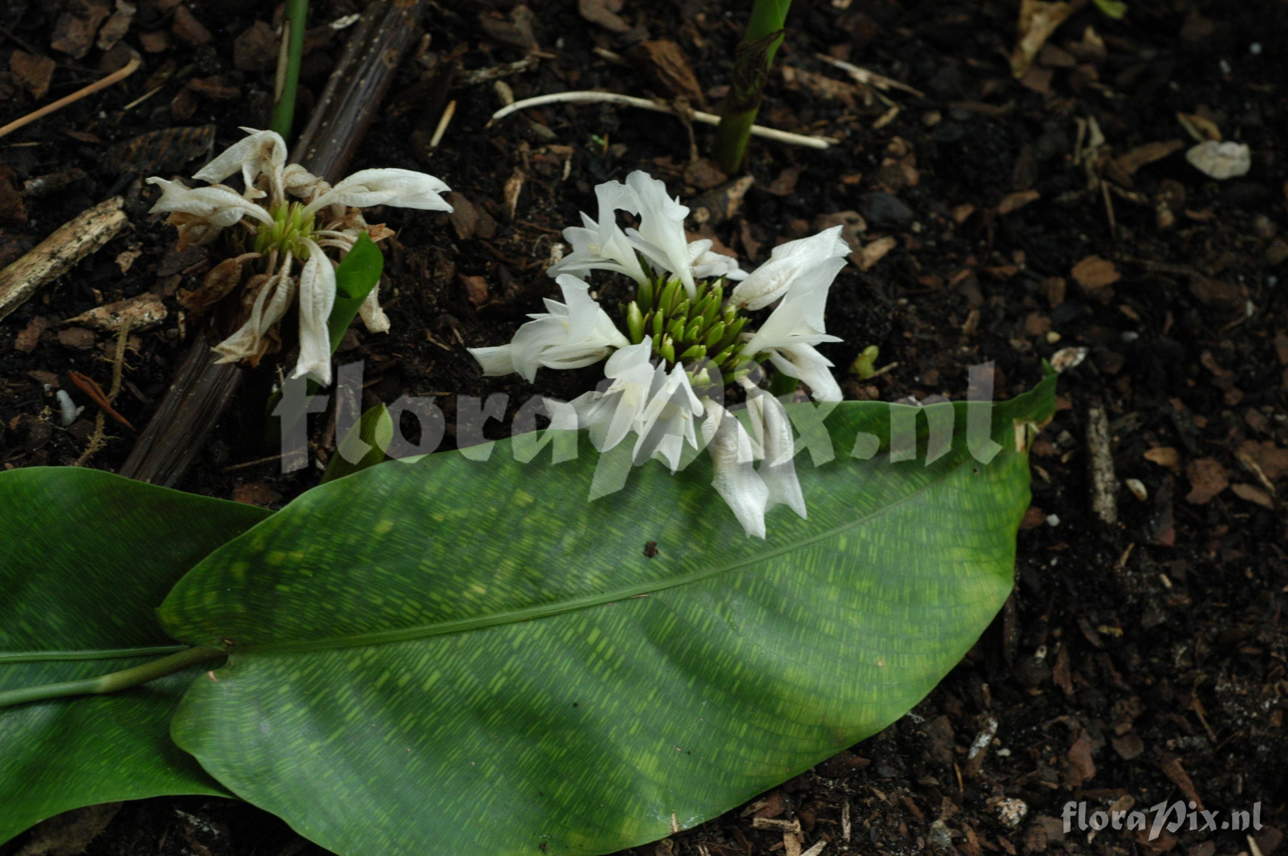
> What's the minimum gripper opening that fits around the wilted white flower located at (x=290, y=236)?
Options: 6.5 cm | 11.3 cm | 33.4 cm | 19.4 cm
6.5 cm
> 5.9 cm wide hole, the white flower cluster located at (x=694, y=331) pass or not
Options: No | Yes
No
> How much distance separates the camera from the white petal located at (x=386, y=191)?
Options: 5.1 cm | 34.7 cm | 9.7 cm | 18.3 cm
34.7 cm
